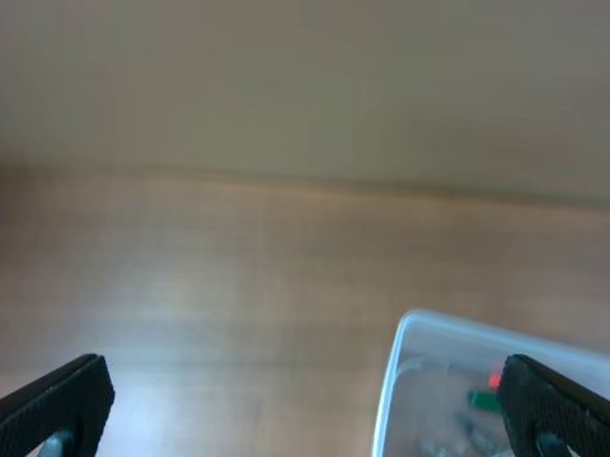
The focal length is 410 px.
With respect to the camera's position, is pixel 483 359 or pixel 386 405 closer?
pixel 386 405

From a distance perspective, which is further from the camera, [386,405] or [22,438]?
[386,405]

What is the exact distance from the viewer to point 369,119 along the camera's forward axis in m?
0.458

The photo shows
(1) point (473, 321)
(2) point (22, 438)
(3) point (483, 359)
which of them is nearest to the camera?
(2) point (22, 438)

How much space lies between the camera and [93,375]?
0.089m

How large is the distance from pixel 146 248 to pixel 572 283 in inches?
20.96

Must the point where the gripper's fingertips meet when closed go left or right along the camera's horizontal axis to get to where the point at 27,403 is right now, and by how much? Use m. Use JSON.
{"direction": "left", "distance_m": 0.047}

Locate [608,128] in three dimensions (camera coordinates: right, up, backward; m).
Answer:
(0.327, 0.108, -0.438)

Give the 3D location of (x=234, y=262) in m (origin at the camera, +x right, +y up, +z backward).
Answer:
(-0.088, -0.042, -0.515)

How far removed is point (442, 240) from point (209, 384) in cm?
33.1

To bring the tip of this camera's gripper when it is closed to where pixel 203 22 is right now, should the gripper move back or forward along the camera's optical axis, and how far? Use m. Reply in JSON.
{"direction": "forward", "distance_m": 0.274}

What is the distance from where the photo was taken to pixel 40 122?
0.509 metres

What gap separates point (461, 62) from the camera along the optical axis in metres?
0.383

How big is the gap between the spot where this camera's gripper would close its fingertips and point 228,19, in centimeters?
35.5

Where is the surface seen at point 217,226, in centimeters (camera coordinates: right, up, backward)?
(-11.4, 0.2, -54.1)

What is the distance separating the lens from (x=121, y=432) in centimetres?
41.8

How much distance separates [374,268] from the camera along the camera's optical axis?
0.510 metres

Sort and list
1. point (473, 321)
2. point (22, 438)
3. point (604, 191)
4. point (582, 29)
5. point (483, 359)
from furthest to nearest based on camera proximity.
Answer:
point (604, 191) → point (473, 321) → point (483, 359) → point (582, 29) → point (22, 438)

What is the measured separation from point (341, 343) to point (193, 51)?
34.2 cm

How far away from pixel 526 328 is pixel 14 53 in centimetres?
62.8

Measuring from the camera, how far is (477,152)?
0.489 metres

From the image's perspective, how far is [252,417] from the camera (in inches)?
16.75

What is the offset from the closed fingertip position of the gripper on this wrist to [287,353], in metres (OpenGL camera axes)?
(-0.019, -0.105, -0.364)

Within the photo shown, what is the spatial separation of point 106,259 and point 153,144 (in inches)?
6.19

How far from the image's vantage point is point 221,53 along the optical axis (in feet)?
1.304

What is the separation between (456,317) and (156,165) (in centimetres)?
43.4
